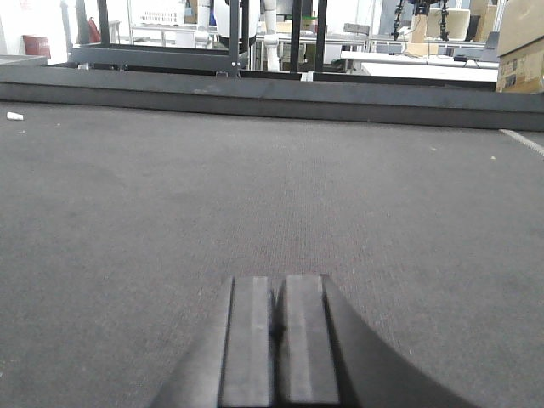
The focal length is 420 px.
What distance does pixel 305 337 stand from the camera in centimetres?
8.8

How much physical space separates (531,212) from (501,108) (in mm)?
422

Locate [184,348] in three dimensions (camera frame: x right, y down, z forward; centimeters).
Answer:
(-6.4, 11.6, 30.8)

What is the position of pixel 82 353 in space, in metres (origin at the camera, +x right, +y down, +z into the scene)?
(-0.131, 0.113, 0.291)

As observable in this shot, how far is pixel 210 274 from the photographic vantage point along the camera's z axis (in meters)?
0.382

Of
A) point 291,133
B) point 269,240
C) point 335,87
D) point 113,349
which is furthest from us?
point 335,87

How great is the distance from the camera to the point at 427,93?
87.7 cm

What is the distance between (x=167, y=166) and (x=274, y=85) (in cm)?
37.1

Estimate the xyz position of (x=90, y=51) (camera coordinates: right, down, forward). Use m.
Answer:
(-0.686, -0.523, 1.591)

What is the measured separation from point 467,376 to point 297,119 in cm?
70.4

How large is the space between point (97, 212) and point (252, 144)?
1.098ft

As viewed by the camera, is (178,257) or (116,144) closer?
(178,257)

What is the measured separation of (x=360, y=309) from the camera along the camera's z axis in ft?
1.132

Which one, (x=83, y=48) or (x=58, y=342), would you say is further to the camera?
(x=83, y=48)

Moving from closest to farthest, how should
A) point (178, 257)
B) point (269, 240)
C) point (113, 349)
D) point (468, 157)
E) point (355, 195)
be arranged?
point (113, 349), point (178, 257), point (269, 240), point (355, 195), point (468, 157)

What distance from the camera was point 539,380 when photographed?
284 millimetres

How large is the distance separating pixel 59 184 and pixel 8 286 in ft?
0.739

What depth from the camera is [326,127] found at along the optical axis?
0.873m

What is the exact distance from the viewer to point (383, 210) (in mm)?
518

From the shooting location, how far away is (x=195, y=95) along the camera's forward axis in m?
0.936

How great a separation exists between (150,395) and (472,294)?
0.900 ft

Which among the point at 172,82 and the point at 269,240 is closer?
the point at 269,240

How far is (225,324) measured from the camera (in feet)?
0.303
